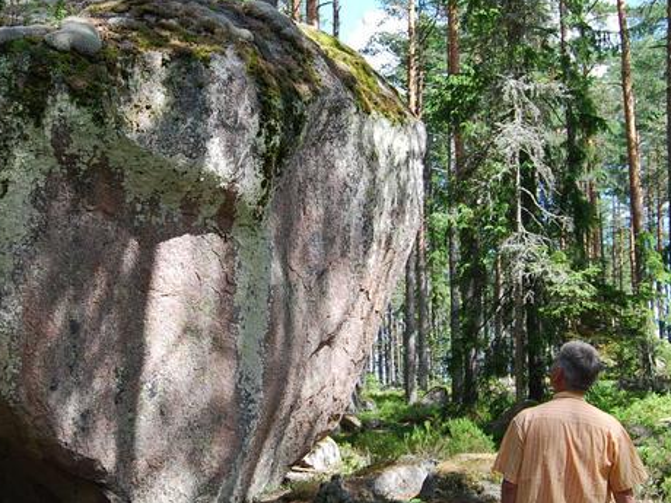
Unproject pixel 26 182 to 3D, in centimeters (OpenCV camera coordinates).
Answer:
(-271, -60, 856)

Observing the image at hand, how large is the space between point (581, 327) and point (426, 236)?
1267cm

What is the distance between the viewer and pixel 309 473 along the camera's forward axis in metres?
12.5

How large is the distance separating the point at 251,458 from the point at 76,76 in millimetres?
4470

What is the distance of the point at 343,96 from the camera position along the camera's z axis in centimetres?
1130

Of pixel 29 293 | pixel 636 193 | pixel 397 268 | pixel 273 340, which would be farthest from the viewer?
pixel 636 193

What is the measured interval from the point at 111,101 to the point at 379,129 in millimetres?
4028

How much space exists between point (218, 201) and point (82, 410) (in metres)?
2.36

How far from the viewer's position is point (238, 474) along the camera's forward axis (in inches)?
408

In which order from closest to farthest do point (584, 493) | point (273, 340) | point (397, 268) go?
point (584, 493)
point (273, 340)
point (397, 268)

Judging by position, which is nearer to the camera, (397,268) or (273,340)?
(273,340)

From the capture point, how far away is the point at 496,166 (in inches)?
660

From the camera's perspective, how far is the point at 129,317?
364 inches

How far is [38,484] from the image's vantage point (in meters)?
9.57

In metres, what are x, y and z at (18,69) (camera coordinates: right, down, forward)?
(-2.78, -1.61, 8.53)

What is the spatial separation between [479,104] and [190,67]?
9.09m

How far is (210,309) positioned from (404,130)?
4.07 meters

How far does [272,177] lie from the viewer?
10.1 m

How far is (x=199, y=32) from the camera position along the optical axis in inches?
386

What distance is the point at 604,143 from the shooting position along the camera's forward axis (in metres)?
40.0

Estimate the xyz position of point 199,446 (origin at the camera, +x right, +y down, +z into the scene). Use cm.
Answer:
(-135, 193, 982)

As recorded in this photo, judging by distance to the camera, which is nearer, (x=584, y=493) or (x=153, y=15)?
(x=584, y=493)

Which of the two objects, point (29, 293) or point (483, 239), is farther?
point (483, 239)
